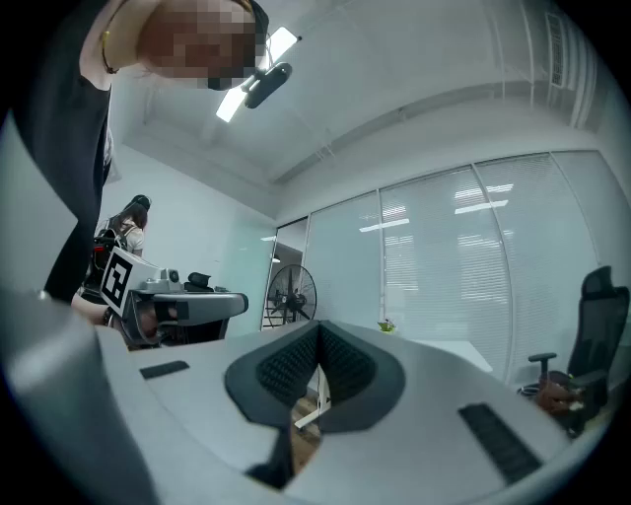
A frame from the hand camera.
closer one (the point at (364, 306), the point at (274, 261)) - The point at (364, 306)
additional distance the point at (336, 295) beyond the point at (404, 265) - 0.33 metres
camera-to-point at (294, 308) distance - 1.42 metres
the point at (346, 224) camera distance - 1.69 metres
